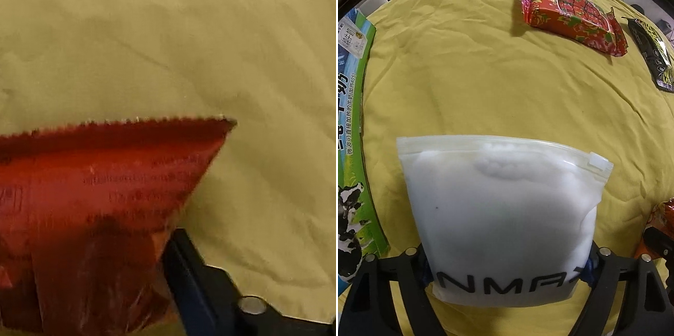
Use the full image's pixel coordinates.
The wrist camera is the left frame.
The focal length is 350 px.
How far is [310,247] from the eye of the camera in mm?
137

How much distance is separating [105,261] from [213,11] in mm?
86

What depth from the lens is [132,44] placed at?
0.362 feet

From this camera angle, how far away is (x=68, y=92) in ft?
0.364

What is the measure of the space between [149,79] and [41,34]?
0.039 metres

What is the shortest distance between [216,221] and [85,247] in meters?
0.062

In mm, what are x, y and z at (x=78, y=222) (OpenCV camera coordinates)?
(-19, 12, 76)

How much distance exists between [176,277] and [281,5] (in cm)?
9.6

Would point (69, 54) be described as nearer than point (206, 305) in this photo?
No

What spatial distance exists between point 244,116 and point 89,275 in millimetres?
73

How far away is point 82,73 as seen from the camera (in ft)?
0.362

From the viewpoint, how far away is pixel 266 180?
0.127 meters

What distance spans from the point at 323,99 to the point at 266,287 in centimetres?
7.7

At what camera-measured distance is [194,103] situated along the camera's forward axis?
0.117 metres

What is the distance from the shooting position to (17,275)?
0.260 ft

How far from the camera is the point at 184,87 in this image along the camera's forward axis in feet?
0.380

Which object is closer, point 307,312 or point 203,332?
point 203,332

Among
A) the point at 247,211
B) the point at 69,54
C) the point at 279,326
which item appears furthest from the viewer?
the point at 247,211

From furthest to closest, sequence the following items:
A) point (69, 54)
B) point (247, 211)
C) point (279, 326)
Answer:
point (247, 211) > point (69, 54) > point (279, 326)

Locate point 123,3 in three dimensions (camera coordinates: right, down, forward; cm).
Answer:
(-1.2, -5.3, 10.7)

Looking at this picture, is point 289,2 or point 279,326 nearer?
point 279,326

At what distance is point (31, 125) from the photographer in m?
0.112

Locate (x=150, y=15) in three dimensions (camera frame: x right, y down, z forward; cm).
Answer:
(-0.4, -4.9, 10.9)
